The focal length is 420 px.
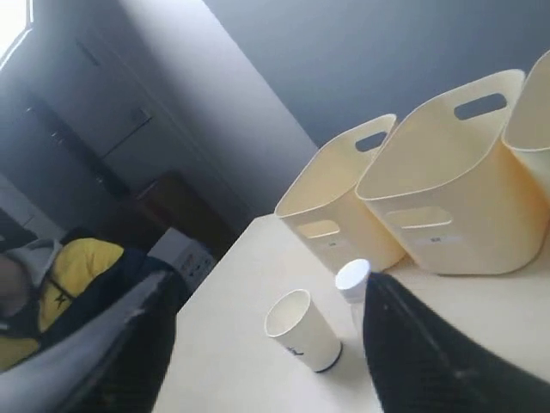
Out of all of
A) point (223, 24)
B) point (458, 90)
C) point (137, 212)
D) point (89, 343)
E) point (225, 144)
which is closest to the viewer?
point (89, 343)

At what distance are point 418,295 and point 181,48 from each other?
127.9 centimetres

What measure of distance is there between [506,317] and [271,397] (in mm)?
311

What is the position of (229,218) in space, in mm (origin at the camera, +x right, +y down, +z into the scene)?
(-217, 151, 2093)

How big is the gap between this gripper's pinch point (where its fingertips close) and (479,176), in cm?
36.9

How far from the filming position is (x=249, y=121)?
157.6cm

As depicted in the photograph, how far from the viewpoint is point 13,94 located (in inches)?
87.55

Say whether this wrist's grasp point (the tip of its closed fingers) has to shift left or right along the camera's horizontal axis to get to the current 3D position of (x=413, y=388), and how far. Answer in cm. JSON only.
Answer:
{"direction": "right", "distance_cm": 2.9}

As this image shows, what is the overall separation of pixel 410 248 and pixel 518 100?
8.19 inches

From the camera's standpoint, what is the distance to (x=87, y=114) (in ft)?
6.744

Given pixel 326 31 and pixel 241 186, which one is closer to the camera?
pixel 326 31

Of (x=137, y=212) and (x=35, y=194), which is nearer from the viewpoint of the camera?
(x=137, y=212)

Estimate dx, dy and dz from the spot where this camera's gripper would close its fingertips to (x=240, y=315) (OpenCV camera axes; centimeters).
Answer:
(-6.4, 21.2, 69.5)

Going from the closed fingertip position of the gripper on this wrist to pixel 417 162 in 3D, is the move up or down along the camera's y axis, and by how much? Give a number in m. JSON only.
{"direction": "up", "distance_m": 0.071}

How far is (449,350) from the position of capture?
7.9 centimetres

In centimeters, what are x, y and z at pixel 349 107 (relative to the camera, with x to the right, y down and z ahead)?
(20.7, -22.0, 115.7)

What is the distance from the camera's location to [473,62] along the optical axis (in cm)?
88.9

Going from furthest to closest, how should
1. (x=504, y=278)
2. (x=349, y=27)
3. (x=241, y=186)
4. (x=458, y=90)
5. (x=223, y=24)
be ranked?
(x=241, y=186) > (x=223, y=24) > (x=349, y=27) > (x=458, y=90) > (x=504, y=278)

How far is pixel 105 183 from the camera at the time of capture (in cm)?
236.3

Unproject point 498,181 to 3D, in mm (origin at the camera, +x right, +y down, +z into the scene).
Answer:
(227, -7, 433)

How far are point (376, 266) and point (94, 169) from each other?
205.8cm

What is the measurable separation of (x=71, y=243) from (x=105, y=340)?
1079mm

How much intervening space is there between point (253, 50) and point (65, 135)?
1.478 m

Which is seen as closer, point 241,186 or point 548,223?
point 548,223

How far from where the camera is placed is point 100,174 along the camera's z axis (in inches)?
91.46

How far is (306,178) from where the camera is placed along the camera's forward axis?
763mm

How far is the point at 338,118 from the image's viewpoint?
1.205 metres
